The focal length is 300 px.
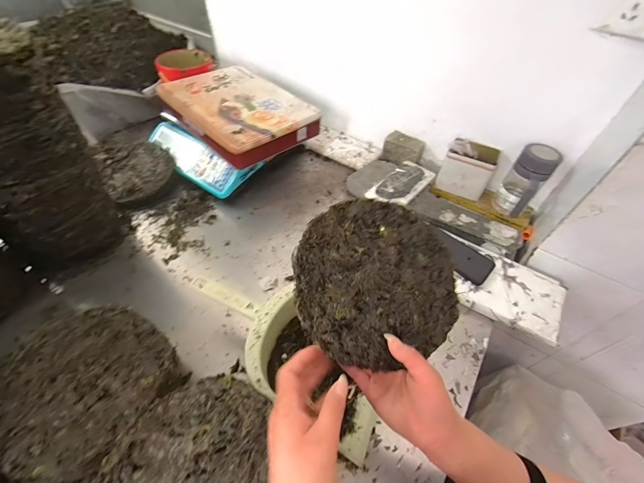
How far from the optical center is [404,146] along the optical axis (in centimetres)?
83.1

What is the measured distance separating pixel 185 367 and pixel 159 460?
0.626 ft

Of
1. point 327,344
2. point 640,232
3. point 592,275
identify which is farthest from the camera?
point 592,275

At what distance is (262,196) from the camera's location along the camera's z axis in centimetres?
81.6

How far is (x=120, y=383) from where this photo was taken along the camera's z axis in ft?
1.25

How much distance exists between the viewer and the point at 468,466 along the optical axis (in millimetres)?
294

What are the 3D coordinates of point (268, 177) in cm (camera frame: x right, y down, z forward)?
(-16.1, -19.1, 88.3)

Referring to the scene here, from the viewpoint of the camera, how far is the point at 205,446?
0.32 metres

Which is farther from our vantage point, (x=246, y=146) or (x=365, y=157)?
(x=365, y=157)

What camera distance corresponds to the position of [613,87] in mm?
562

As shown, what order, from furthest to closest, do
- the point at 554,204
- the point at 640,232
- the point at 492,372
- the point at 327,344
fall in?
the point at 492,372
the point at 554,204
the point at 640,232
the point at 327,344

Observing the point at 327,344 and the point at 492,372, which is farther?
the point at 492,372

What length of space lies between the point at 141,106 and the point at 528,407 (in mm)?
1424

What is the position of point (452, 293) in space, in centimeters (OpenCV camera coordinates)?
(15.6, 6.2, 35.4)

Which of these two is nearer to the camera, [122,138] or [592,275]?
[592,275]

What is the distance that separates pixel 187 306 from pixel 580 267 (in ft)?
2.65

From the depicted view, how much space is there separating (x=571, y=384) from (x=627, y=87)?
74.1cm

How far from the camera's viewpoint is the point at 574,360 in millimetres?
776

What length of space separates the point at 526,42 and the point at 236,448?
3.119ft

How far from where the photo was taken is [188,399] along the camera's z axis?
356 millimetres

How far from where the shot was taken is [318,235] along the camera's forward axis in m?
0.34

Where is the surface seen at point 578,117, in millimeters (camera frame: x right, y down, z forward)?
(588, -285, 680)

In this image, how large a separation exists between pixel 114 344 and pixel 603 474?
36.14 inches
